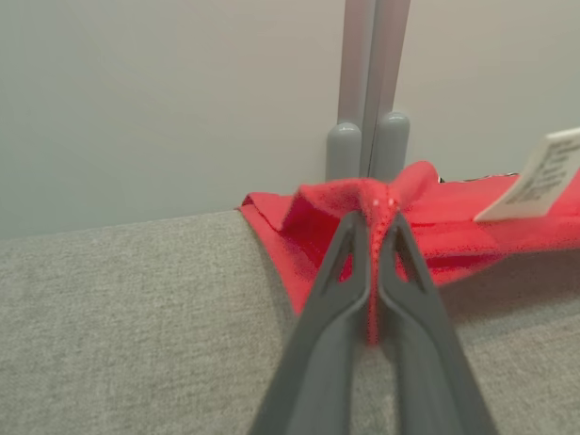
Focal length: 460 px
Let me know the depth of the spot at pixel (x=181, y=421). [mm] Roughly 128 millimeters.
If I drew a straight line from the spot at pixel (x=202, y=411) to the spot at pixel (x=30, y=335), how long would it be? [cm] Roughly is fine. Somewhere around 7 centimeters.
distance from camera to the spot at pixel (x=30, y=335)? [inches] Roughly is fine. The camera is 6 inches from the spot at pixel (x=30, y=335).
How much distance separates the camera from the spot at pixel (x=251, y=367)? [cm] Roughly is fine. Roughly 14 centimeters.
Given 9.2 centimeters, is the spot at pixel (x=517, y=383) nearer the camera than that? No
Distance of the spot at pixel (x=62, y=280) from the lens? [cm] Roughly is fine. It's 18 centimeters away.
